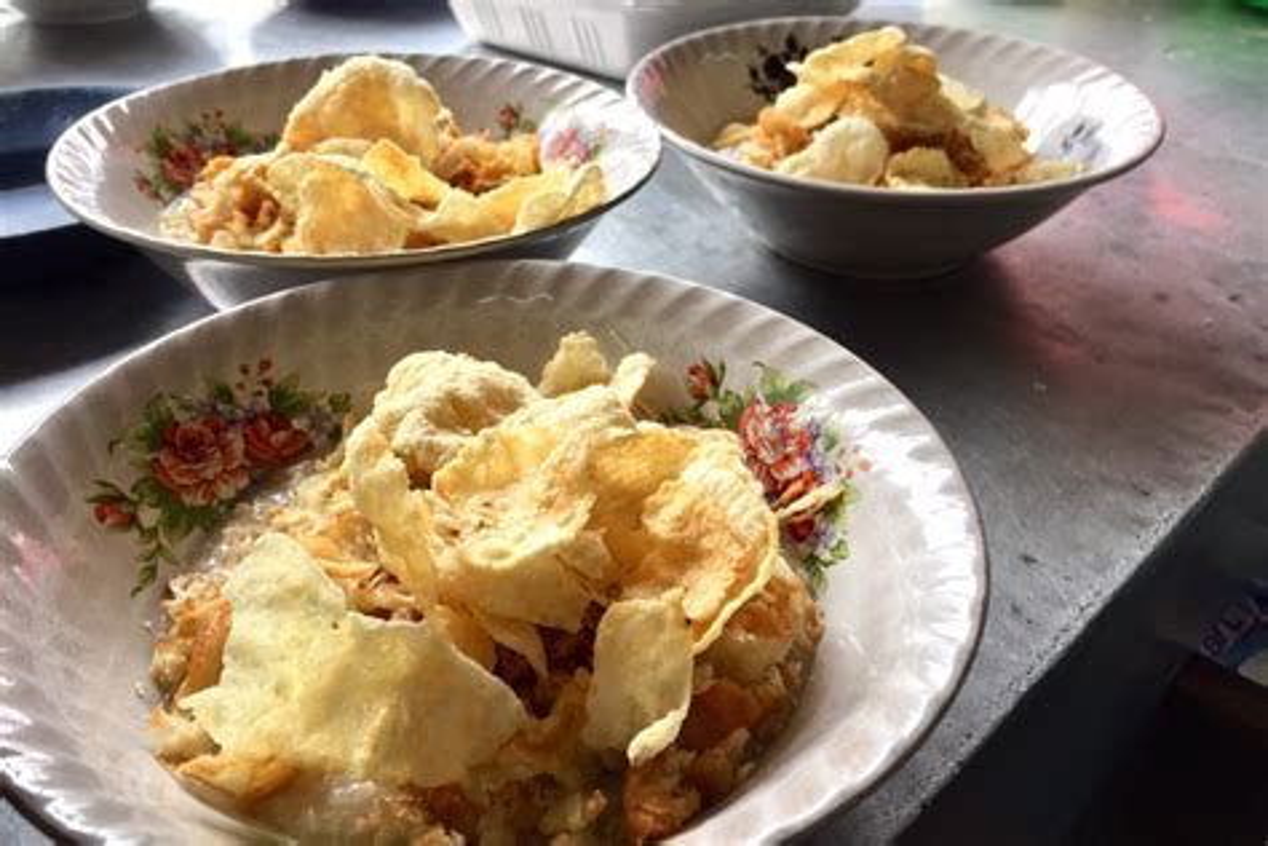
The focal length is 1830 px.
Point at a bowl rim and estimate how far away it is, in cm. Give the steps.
Position in the image: (346, 261)
Edge pixels: (52, 186), (662, 159)
Apparent size = sqrt((662 - 52)^2 + (186 - 159)^2) = 611 px
Real size ≈ 16.4 cm
Depth = focal length * real size / apparent size = 1830 * 16.4 / 611 = 49.1 cm
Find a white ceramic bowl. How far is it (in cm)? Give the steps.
Position in the image: (263, 111)
Edge pixels: (49, 180), (659, 137)
Apparent size = sqrt((659 - 49)^2 + (180 - 137)^2) = 612 px
Real size ≈ 19.7 cm
Depth = focal length * real size / apparent size = 1830 * 19.7 / 612 = 58.9 cm
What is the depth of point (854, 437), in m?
0.442
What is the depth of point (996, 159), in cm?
57.8
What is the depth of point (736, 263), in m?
0.609
